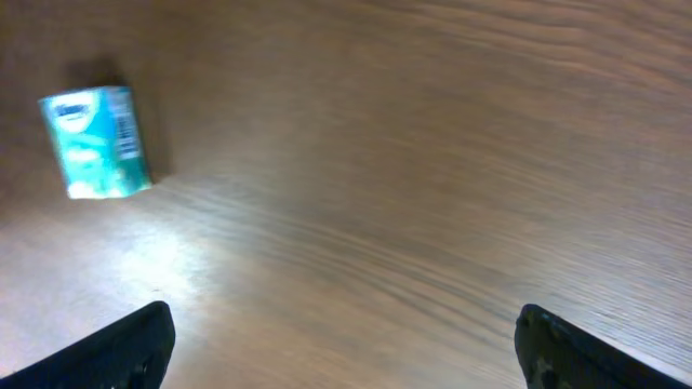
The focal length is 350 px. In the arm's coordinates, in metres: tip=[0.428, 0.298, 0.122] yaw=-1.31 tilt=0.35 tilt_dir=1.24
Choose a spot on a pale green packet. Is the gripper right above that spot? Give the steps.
Pale green packet: pixel (88, 113)
Going straight down, the gripper lands at: (404, 203)
Offset right in the image: about -0.209 m
Offset up in the image: about 0.053 m
Image right, in the arm's axes = (cos(yaw), sin(yaw)) = (cos(-1.31), sin(-1.31)) = (0.258, -0.966)
Image up, in the arm's axes = (-sin(yaw), cos(yaw)) = (0.966, 0.258)
Move = offset right * image right + offset up * image up = -0.209 * (0.258, -0.966) + 0.053 * (0.966, 0.258) = (-0.003, 0.216) m
New position = tip + move = (0.428, 0.298) + (-0.003, 0.216) = (0.425, 0.514) m
Distance to move = sqrt((-0.003)^2 + 0.216^2) = 0.216 m
Lined up (within 0.02 m)? 0.216 >= 0.02, so no
